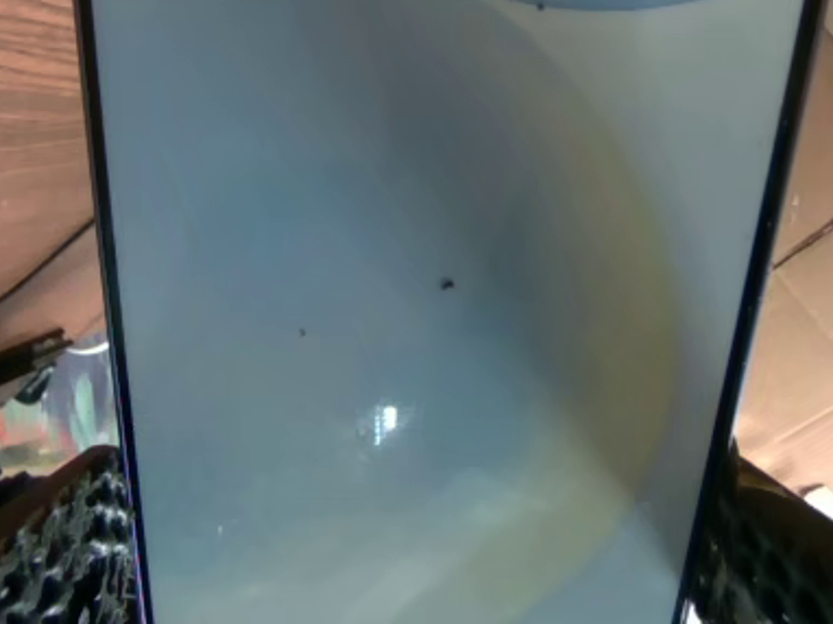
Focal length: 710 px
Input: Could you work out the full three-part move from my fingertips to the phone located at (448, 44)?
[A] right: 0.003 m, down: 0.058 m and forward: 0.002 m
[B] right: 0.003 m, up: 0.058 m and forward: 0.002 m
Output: [B] right: 0.003 m, up: 0.058 m and forward: 0.002 m
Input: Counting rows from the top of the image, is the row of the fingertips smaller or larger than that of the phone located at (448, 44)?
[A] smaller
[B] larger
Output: [B] larger
